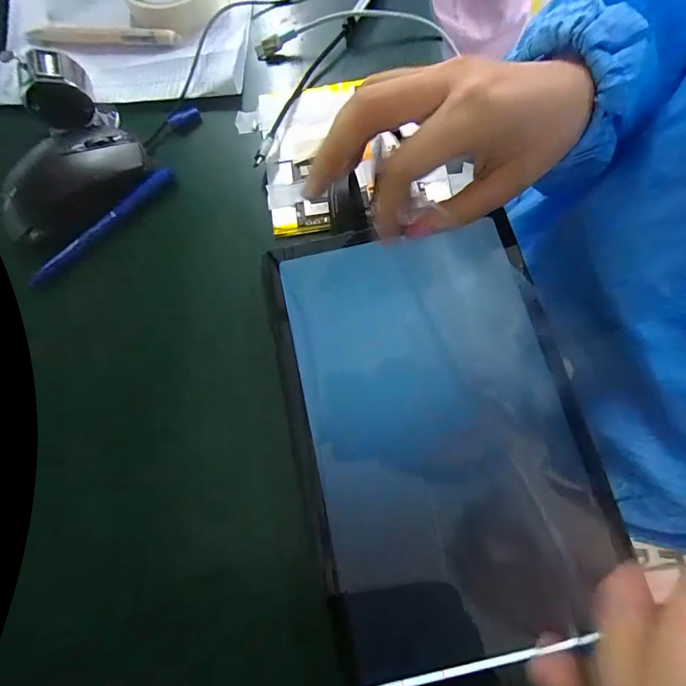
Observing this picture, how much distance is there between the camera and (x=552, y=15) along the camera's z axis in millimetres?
186

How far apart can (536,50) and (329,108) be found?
0.15 m

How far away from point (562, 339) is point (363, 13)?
0.29 m

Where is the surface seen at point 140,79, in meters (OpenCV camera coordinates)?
(-0.167, -0.217, 0.313)

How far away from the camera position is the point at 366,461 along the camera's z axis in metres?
0.40

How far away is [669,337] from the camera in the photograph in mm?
199

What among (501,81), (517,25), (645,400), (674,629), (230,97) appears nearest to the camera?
(674,629)

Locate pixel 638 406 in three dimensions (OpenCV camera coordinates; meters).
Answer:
(0.171, 0.037, 0.219)

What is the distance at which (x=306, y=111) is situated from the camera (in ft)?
0.96

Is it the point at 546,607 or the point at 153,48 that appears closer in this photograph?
the point at 546,607

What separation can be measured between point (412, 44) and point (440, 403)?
1.070 ft

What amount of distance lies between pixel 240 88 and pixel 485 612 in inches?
16.49

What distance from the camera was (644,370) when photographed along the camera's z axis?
0.703ft

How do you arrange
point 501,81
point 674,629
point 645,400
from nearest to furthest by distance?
point 674,629, point 501,81, point 645,400

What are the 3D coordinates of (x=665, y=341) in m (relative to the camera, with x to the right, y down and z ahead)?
(0.171, -0.001, 0.201)

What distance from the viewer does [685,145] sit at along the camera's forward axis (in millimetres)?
180

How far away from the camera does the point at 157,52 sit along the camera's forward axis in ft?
1.04

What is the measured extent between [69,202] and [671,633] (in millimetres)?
376

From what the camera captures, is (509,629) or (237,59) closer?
(509,629)

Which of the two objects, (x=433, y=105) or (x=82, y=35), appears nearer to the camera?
(x=433, y=105)

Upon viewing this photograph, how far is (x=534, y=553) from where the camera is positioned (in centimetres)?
25.2

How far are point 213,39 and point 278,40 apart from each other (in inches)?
2.16

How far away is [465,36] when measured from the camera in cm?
67.0
